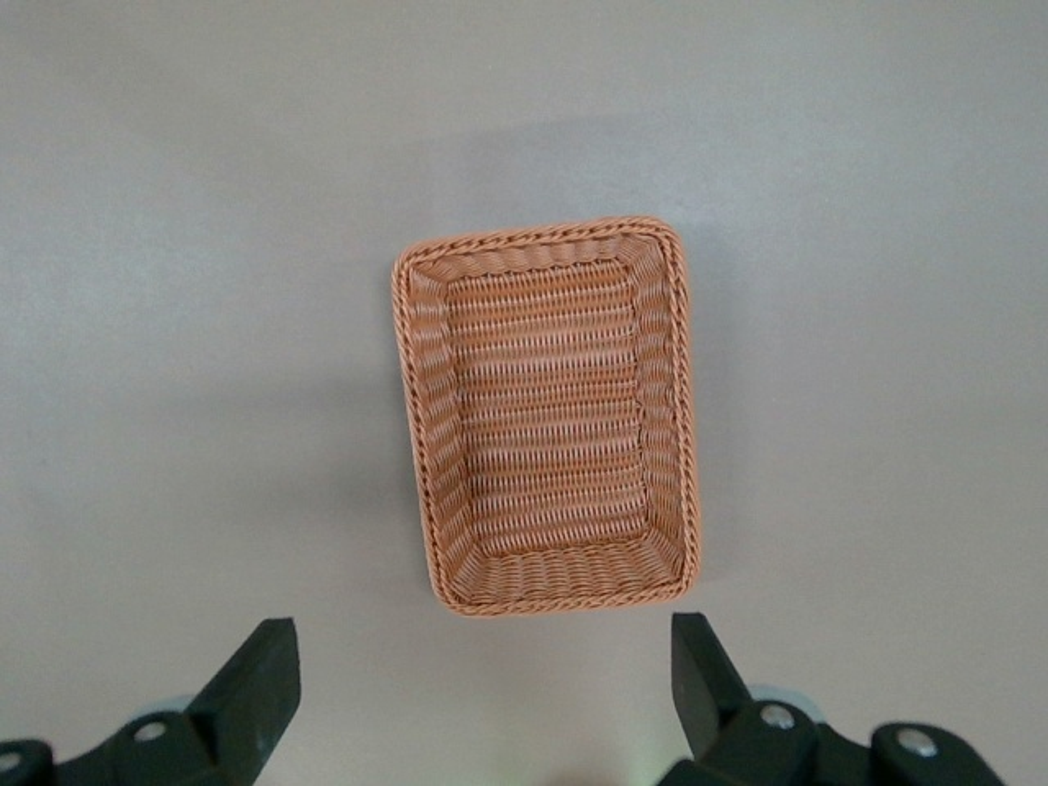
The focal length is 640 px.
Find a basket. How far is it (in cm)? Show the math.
Pixel: (544, 334)
Opposite edges: (533, 228), (568, 608)
Apparent span = √((568 − 533)² + (608 − 228)²) = 382 px
Physical span ≈ 33.6 cm
Depth = focal length × physical span / apparent span = 640 × 33.6 / 382 = 56.3 cm
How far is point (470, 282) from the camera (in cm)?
57.9
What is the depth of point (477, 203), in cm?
57.0
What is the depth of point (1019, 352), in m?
0.572
